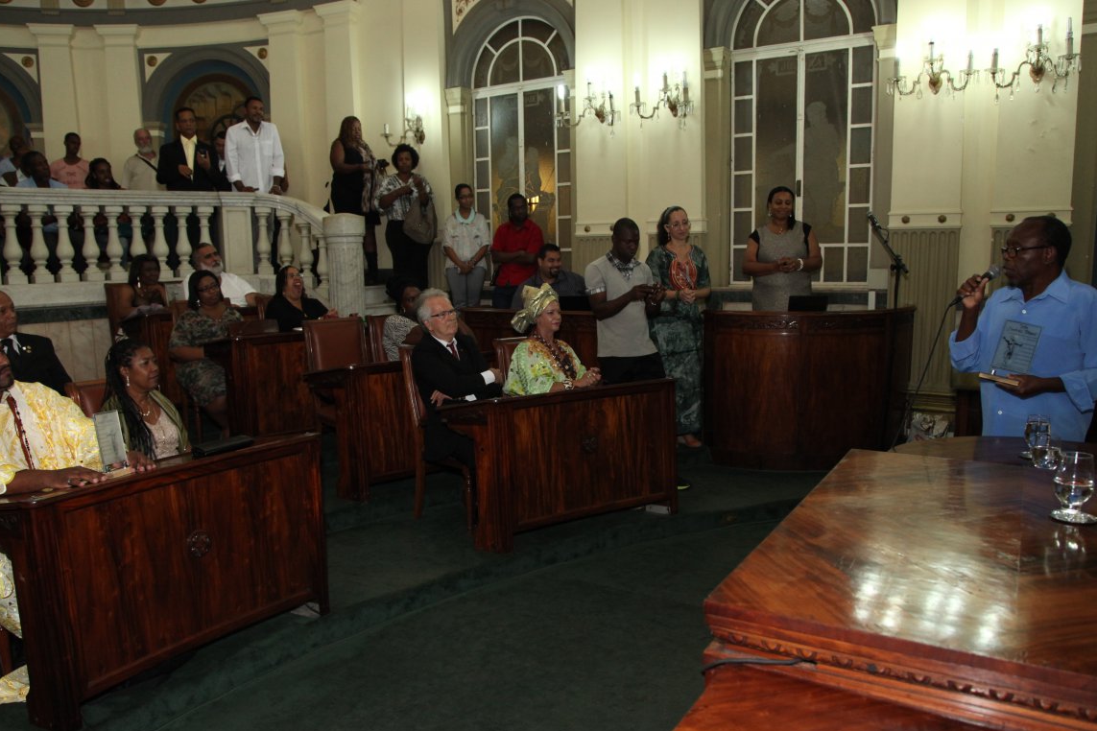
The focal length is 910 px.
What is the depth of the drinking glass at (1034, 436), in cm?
271.7
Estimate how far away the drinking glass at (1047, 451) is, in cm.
264.1
